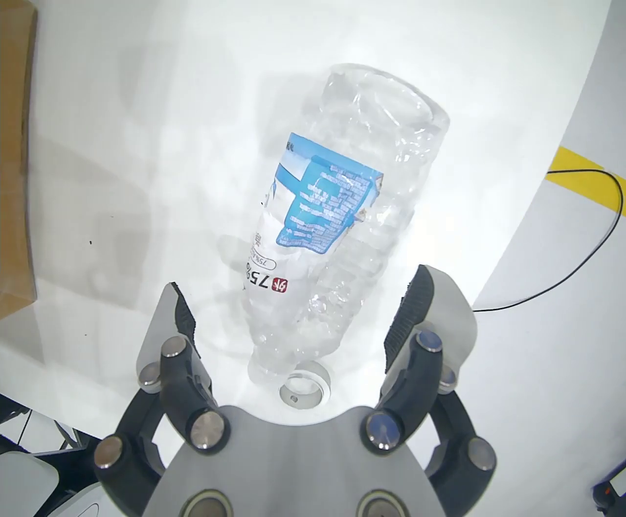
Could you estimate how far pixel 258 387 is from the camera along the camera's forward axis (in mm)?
209

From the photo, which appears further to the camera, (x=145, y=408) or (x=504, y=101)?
(x=504, y=101)

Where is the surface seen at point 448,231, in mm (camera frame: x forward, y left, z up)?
(146, -88, 15)

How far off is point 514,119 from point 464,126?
2.8 centimetres

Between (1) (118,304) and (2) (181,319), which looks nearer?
(2) (181,319)

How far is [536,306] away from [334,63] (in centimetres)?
105.0

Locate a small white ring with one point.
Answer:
(304, 386)

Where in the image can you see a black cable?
[592,256]

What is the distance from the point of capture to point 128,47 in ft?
0.411

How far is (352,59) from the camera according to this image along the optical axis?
0.120 meters

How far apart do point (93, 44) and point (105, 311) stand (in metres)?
0.194

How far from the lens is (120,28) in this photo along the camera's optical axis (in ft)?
0.400

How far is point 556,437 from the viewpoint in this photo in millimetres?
973

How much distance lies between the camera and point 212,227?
16.1 cm

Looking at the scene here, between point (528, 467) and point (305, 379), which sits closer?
point (305, 379)

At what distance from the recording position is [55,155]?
0.152m

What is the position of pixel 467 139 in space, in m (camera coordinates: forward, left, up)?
(0.128, -0.089, 0.064)

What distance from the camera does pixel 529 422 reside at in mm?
942

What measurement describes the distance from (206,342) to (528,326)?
1.072m

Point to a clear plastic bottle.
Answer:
(336, 235)
